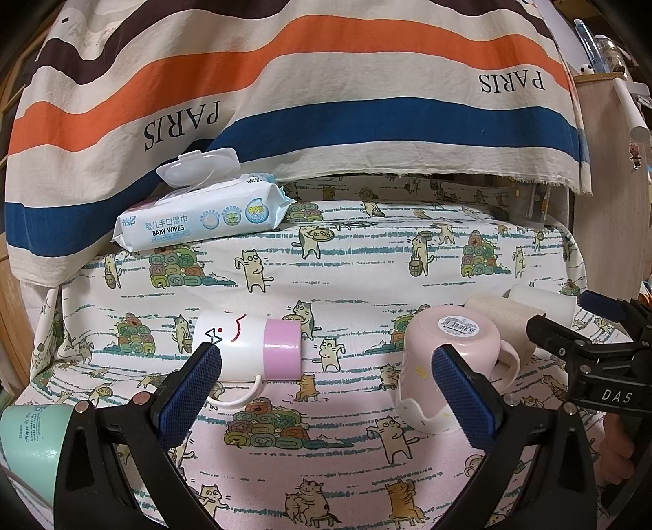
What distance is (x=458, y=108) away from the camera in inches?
10.78

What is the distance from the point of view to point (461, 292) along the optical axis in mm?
310

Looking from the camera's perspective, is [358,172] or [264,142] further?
[358,172]

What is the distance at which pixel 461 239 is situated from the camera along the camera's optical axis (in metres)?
0.297

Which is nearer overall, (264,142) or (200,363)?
(200,363)

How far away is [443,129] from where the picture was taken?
11.32 inches

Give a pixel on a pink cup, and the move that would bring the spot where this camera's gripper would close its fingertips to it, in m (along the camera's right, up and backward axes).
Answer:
[467,350], offset (0.102, -0.021, -0.021)

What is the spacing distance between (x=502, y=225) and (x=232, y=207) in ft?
1.263

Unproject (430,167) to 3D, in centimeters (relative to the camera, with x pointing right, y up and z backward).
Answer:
(15.1, 14.8, -31.1)

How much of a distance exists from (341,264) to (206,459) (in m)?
0.242

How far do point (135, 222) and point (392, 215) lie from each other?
34.3 cm

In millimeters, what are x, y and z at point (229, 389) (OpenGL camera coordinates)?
(-101, -125, -232)

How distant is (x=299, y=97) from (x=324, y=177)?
148mm

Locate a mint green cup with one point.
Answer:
[32, 444]

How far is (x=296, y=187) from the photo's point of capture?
1.312 ft

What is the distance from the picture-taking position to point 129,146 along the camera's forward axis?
0.606ft

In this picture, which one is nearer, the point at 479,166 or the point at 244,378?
the point at 244,378

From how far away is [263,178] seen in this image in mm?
265

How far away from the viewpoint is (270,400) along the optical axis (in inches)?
8.91
